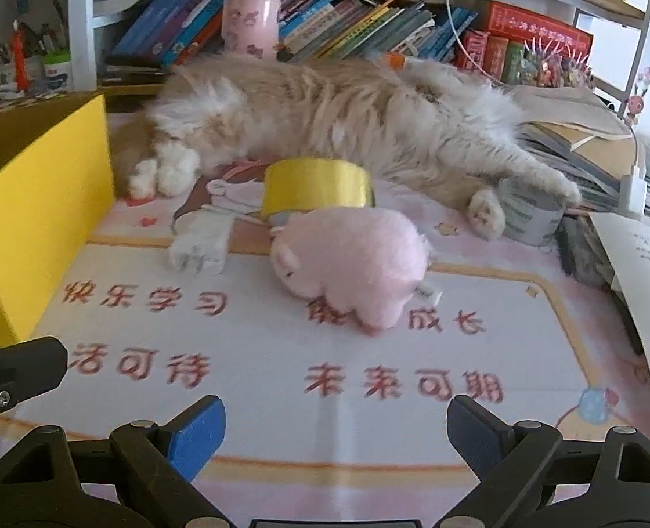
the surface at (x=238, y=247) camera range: 14.3 inches
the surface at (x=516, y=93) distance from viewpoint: 21.3 inches
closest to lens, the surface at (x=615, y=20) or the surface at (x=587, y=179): the surface at (x=587, y=179)
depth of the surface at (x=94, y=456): 2.9 inches
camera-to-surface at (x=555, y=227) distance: 16.7 inches
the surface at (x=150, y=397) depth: 9.3 inches
